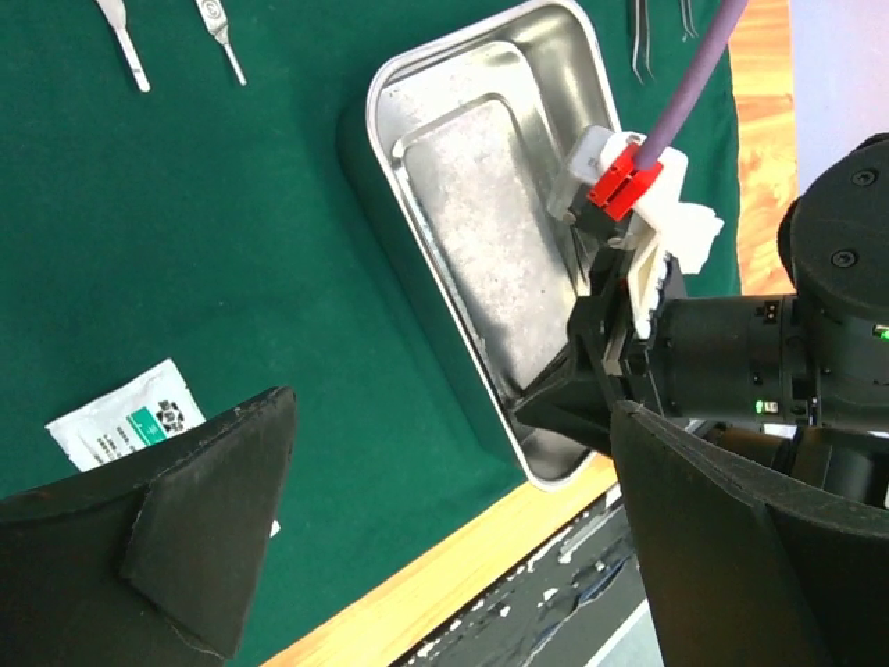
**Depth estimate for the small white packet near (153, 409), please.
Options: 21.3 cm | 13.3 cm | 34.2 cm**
21.3 cm

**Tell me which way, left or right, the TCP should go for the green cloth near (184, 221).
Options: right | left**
left

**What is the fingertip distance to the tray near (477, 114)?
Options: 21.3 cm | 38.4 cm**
21.3 cm

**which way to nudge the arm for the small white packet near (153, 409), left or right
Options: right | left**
left

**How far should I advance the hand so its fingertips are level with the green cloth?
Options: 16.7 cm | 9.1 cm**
9.1 cm

